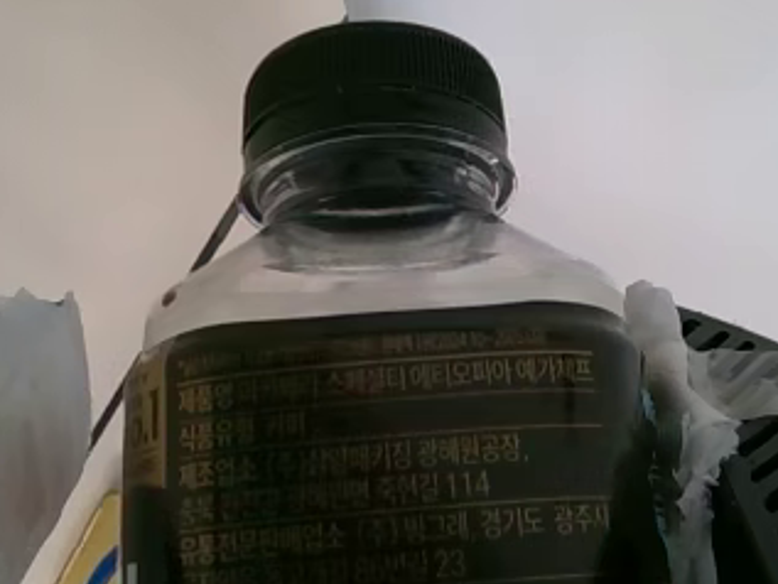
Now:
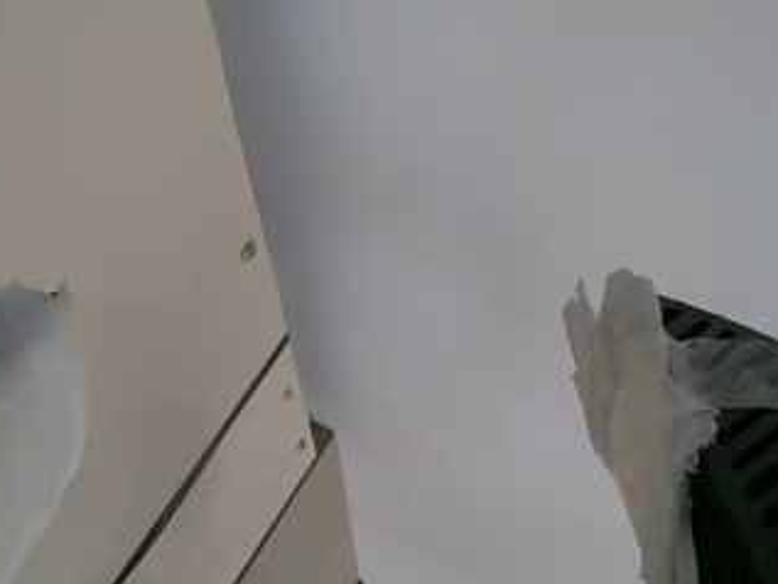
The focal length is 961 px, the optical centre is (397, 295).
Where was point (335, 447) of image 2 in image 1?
hidden
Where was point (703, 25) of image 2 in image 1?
out of view
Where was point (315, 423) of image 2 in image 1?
hidden
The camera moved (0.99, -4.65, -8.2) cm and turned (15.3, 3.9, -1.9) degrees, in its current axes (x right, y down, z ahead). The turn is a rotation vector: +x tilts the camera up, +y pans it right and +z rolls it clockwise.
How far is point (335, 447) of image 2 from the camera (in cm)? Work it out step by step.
Match in image 1: hidden, so can't triangulate
Estimated depth ≈ 99.9 cm
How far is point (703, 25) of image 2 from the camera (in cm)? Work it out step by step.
Match in image 1: out of view, so can't triangulate
Estimated depth ≈ 40.2 cm
